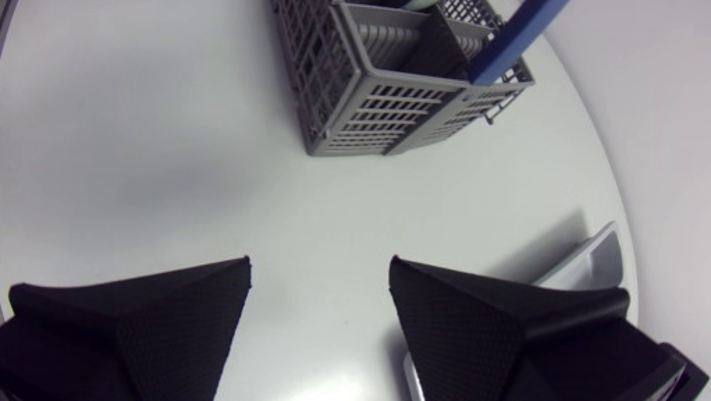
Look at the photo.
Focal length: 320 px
distance from camera to the spot at (x=544, y=80) (centimetres):
44
direct distance the spot at (x=438, y=252)–the spot at (x=235, y=358) (centimetres):
18
the spot at (x=206, y=152) to the spot at (x=544, y=80) dist (centimetres):
52
farther of the spot at (x=206, y=152) and the spot at (x=438, y=252):
spot at (x=438, y=252)
